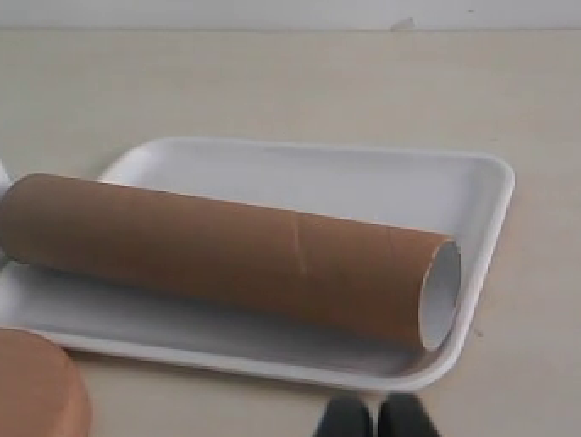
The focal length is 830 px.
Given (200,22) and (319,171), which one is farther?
(200,22)

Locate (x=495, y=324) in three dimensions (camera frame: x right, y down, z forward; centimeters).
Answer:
(9.8, 5.1, 39.1)

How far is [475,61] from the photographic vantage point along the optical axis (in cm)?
63.7

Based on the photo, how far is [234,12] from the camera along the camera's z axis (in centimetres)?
76.5

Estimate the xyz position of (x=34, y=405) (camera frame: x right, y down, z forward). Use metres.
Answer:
(-0.111, 0.082, 0.380)

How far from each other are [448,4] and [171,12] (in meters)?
0.263

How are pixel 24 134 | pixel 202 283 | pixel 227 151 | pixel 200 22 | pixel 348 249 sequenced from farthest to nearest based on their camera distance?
1. pixel 200 22
2. pixel 24 134
3. pixel 227 151
4. pixel 202 283
5. pixel 348 249

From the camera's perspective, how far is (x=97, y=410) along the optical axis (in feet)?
1.307

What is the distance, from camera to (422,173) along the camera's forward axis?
0.507 meters

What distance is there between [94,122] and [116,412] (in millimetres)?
324

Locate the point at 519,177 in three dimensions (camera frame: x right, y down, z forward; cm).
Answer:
(13.7, -2.5, 49.2)

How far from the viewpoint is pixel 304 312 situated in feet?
1.244

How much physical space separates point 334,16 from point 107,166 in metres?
0.249

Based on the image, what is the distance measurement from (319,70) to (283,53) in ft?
0.185

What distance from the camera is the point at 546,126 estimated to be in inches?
21.13

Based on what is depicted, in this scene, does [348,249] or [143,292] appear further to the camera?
[143,292]

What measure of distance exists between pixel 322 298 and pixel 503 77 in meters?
0.311

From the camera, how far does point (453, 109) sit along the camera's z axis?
22.84 inches

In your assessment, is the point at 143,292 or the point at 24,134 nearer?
the point at 143,292

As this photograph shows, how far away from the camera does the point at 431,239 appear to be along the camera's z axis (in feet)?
1.176

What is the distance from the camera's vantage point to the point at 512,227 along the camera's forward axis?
1.482 feet

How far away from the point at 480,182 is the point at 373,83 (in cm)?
17.8

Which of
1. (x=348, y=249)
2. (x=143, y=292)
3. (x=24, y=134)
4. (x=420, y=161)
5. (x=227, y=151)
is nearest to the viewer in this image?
(x=348, y=249)
